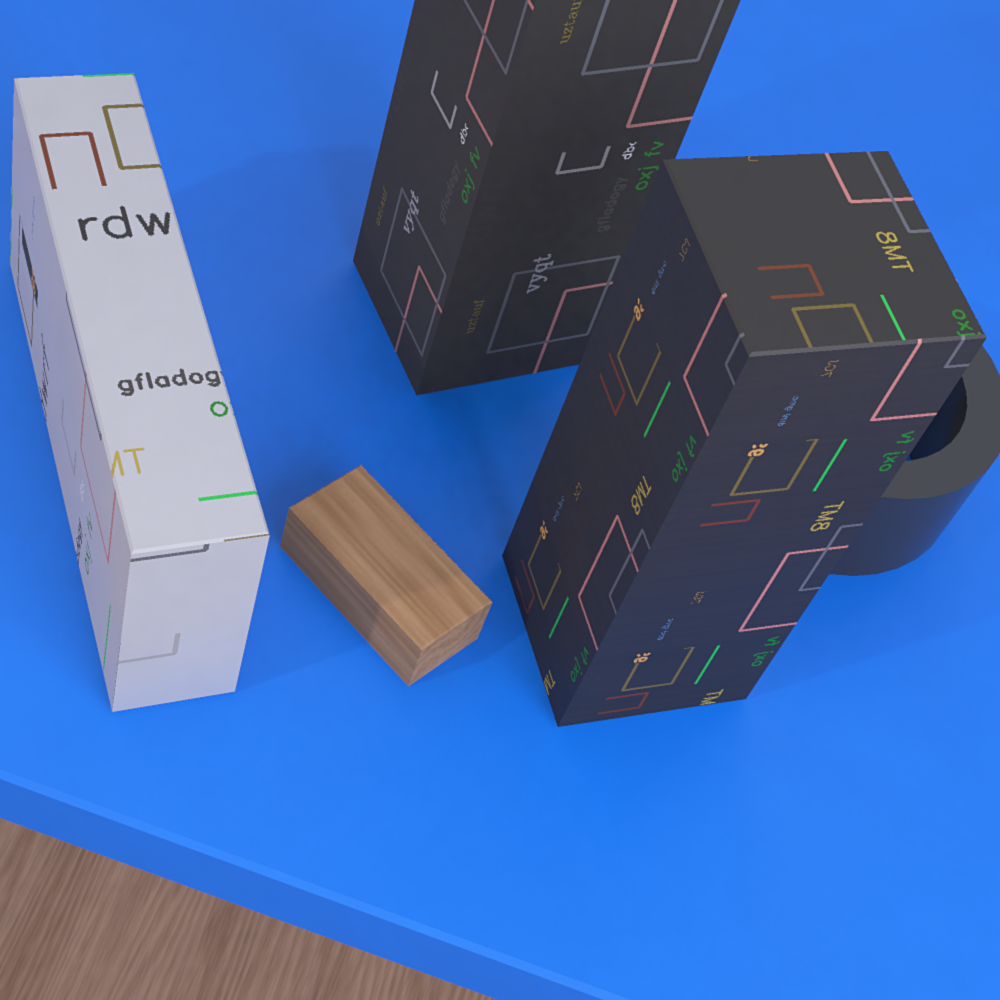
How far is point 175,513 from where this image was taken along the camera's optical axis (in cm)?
50.8

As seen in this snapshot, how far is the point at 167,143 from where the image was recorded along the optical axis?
0.71 m

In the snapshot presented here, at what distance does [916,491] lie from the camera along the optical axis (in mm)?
630

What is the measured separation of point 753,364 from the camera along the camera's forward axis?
1.490 ft

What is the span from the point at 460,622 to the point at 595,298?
141mm

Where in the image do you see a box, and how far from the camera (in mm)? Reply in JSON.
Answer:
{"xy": [731, 425], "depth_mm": 475}

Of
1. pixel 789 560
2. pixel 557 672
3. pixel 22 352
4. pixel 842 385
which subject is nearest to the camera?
pixel 842 385

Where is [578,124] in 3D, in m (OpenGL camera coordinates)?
(0.024, 0.117, -0.577)

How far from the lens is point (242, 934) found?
137.6 centimetres

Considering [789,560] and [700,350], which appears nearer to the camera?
[700,350]

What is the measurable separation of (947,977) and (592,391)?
0.708ft

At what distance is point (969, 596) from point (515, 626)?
0.17 m

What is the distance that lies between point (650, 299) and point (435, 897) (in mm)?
192

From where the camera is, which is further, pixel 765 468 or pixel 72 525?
pixel 72 525

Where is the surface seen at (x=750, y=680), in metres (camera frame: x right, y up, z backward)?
(0.082, -0.059, -0.610)

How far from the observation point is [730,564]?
21.19 inches

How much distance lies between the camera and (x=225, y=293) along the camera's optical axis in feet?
2.21

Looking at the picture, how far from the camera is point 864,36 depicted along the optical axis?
85.1 centimetres
